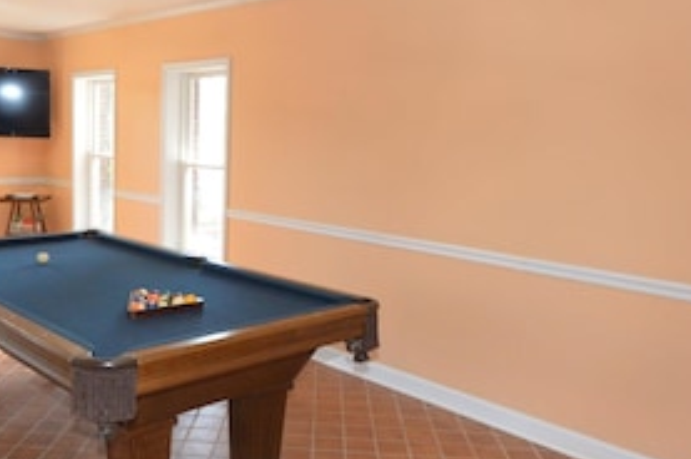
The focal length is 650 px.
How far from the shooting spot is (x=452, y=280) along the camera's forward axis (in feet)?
12.1

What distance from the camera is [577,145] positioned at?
3160 mm

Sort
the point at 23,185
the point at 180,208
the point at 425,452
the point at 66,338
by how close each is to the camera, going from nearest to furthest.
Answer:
the point at 66,338
the point at 425,452
the point at 180,208
the point at 23,185

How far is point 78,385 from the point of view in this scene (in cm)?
187

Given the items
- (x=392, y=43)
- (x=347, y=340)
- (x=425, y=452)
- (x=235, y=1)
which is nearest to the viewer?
(x=347, y=340)

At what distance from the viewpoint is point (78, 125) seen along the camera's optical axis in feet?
21.8

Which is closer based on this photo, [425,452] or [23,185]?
[425,452]

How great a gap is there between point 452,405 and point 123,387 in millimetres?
2277

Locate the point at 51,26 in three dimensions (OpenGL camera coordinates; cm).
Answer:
(-300, 206, -627)

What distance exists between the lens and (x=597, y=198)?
10.2 feet

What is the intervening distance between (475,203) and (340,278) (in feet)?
3.64

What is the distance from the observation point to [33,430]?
3.14 meters

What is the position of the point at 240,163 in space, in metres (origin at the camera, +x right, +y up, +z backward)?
(-0.81, 0.50, -4.80)

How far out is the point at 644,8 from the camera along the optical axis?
9.56 feet

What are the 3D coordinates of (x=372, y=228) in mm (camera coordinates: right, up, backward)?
(147, 14, -4045)

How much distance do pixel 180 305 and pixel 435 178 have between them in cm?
171

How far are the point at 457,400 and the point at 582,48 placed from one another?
194 cm

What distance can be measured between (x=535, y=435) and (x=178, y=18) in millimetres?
4032

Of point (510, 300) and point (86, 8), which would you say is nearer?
point (510, 300)

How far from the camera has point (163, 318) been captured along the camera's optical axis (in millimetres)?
2509

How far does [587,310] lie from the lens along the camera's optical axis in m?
3.20

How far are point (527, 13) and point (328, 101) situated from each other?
1.39 meters

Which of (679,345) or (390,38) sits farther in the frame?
(390,38)
